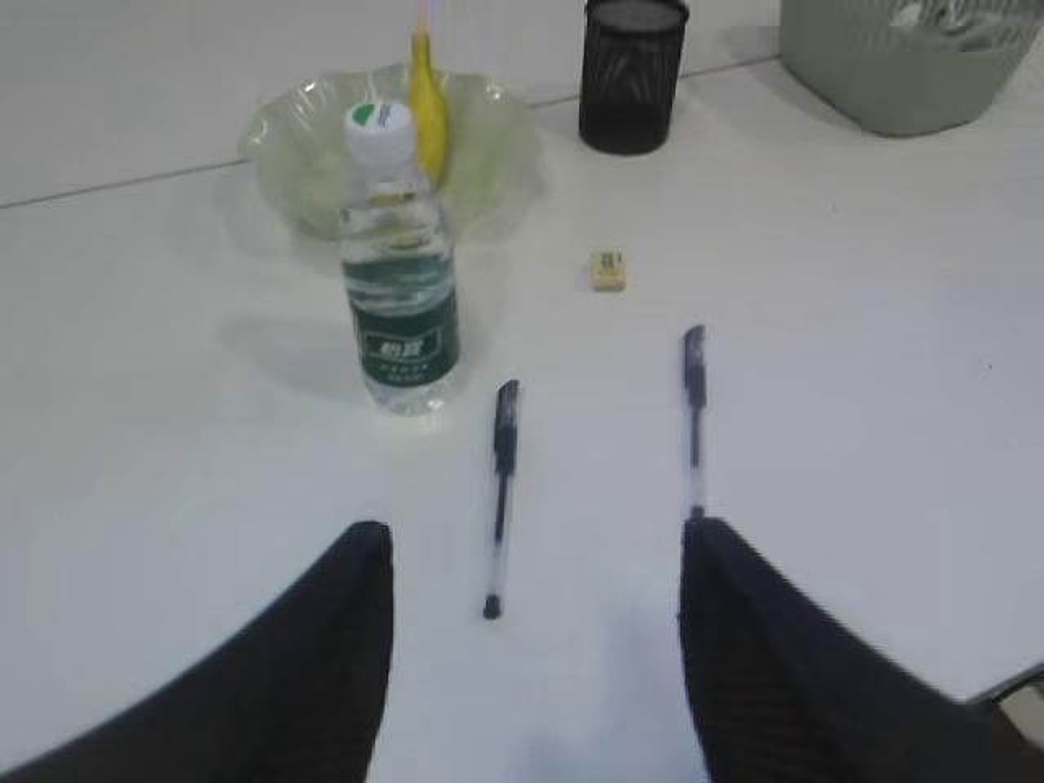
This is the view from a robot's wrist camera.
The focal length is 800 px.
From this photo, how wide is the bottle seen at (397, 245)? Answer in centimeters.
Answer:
roughly 5.6 cm
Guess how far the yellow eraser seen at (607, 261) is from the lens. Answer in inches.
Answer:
roughly 22.3 in
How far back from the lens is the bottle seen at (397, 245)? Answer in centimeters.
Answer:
roughly 39.5 cm
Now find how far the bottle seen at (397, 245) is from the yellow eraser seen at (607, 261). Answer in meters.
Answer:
roughly 0.210 m
